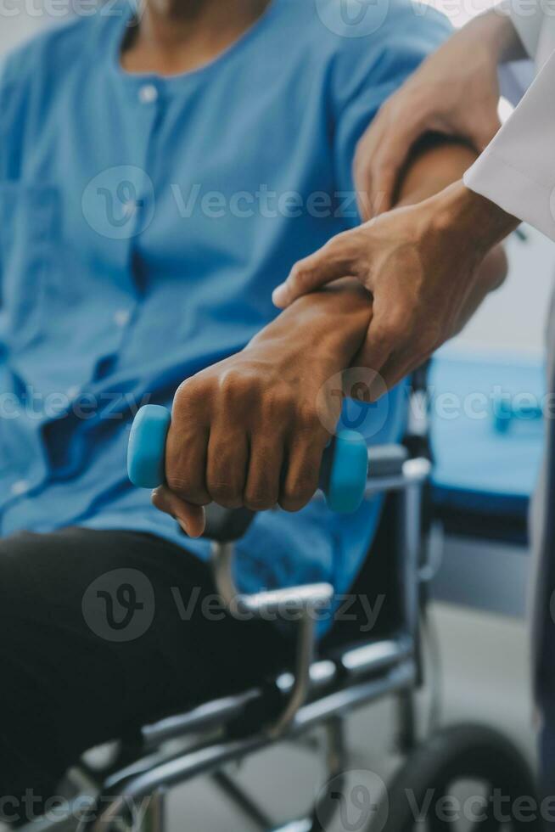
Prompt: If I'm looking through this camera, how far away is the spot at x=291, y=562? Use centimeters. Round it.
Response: About 130 centimeters.

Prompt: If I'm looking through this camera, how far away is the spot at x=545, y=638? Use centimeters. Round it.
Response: About 126 centimeters.

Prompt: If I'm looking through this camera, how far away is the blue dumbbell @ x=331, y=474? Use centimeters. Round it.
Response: About 87 centimeters.

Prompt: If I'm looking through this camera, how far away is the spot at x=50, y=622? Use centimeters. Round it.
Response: About 111 centimeters.

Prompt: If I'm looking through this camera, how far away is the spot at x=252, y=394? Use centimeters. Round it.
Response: About 87 centimeters.

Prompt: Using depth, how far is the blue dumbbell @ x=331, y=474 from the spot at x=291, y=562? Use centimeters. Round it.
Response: About 45 centimeters.

